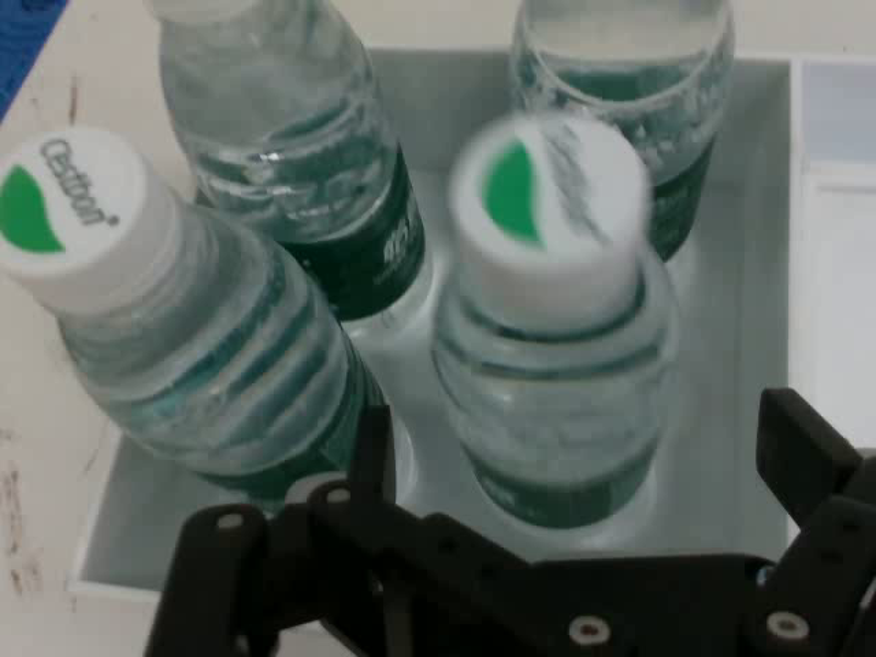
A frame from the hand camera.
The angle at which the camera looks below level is 66°.
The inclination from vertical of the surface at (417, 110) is 0°.
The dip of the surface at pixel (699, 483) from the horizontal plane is 2°.
